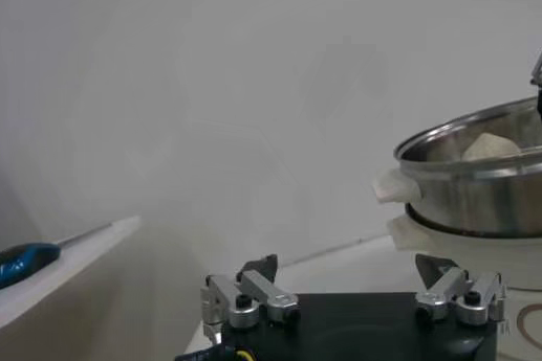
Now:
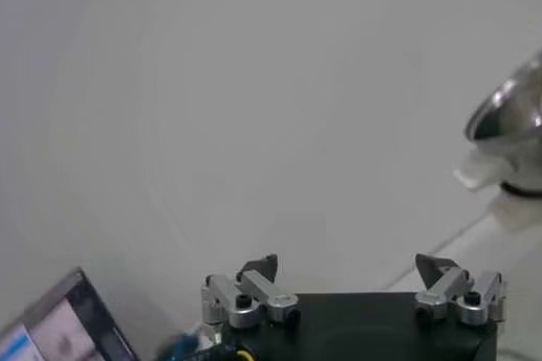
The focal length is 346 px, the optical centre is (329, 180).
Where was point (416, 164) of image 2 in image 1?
[343, 165]
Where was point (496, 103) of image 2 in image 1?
[430, 136]
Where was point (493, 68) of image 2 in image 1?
[440, 109]
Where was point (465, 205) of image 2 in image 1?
[371, 219]
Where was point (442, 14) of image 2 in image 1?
[419, 41]
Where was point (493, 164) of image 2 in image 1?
[406, 185]
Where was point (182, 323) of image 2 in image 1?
[42, 235]
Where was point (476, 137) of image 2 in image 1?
[402, 157]
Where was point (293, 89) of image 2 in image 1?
[257, 45]
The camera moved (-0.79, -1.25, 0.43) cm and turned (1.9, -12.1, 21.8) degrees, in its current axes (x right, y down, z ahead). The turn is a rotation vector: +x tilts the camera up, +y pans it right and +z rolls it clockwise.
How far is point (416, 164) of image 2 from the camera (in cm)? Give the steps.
Match in image 1: (343, 165)
Lens distortion: small
With the camera's turn undone = (343, 165) rotated by (-1.9, 12.1, -21.8) degrees = (411, 158)
Parallax in y = 158 − 164 = -6 px, too small to triangulate
Estimated depth ≈ 67.6 cm
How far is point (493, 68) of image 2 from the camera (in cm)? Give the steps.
Match in image 1: (440, 109)
Lens distortion: small
With the camera's turn undone = (440, 109) rotated by (-1.9, 12.1, -21.8) degrees = (488, 62)
Parallax in y = 62 − 68 = -6 px, too small to triangulate
Estimated depth ≈ 63.2 cm
